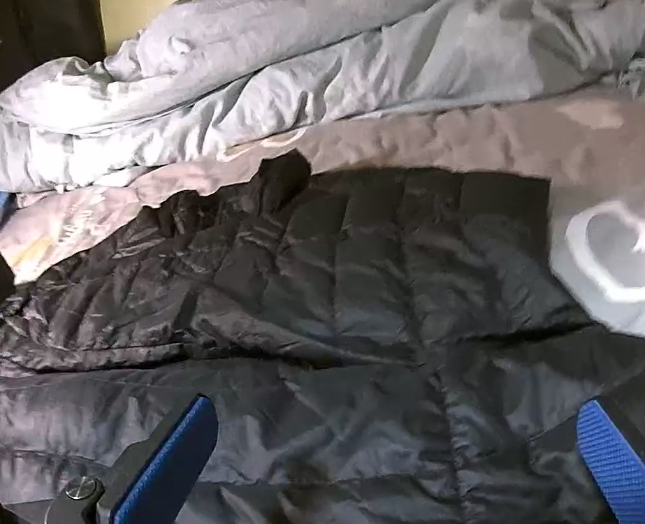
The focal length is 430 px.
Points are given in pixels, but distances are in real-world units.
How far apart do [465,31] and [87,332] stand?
2.021ft

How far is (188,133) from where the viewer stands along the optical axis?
67.2 centimetres

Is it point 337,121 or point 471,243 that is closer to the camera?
point 471,243

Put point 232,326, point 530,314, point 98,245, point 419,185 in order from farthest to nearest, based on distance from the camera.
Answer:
point 98,245
point 419,185
point 232,326
point 530,314

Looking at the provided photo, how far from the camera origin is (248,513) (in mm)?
135

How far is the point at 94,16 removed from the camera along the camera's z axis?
2.994 feet

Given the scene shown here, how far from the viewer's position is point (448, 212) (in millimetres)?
284

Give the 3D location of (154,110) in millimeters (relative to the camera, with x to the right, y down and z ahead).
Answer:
(-295, -256, 670)

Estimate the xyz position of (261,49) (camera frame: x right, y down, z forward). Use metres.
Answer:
(-0.106, -0.332, 0.619)

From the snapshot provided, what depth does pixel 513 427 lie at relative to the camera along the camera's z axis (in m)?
0.136

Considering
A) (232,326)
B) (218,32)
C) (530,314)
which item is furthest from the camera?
(218,32)

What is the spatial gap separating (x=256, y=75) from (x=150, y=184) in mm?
244

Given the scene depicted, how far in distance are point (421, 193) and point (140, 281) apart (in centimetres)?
24.3

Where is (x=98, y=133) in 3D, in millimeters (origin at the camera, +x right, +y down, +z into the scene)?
(-433, -239, 714)

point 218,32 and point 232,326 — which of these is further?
point 218,32

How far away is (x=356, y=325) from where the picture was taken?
0.769 ft

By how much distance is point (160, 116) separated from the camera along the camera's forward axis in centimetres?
68.0

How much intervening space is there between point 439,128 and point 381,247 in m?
0.334

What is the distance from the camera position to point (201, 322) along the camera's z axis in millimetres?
256

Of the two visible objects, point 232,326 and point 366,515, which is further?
point 232,326

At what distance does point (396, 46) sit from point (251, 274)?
46.7cm

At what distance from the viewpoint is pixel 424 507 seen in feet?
0.395

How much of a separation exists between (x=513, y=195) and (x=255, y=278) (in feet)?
0.625
